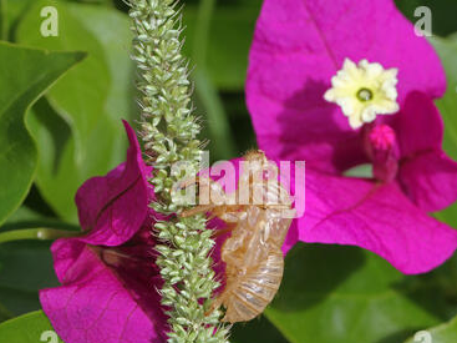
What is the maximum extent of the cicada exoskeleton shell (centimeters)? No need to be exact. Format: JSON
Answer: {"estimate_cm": 2}
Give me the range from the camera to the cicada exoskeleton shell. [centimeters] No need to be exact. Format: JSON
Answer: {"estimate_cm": 14}
